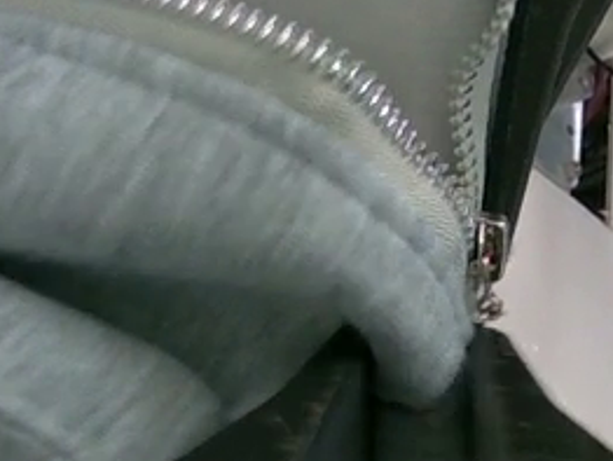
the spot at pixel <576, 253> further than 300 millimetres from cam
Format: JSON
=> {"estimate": true}
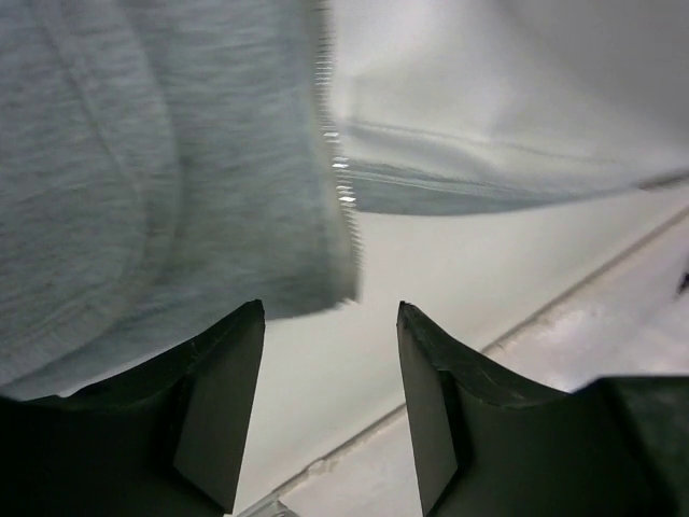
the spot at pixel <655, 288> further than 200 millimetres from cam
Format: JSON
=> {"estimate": true}
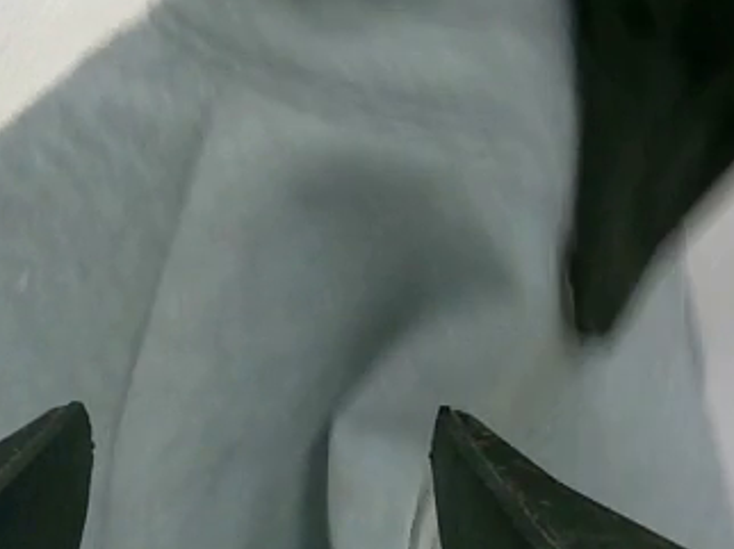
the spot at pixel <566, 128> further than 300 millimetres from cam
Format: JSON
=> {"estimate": false}
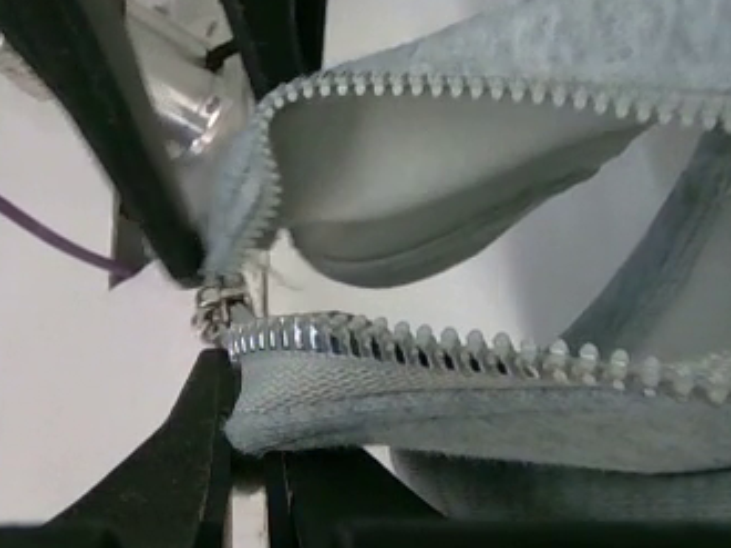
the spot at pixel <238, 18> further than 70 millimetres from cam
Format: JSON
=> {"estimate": true}
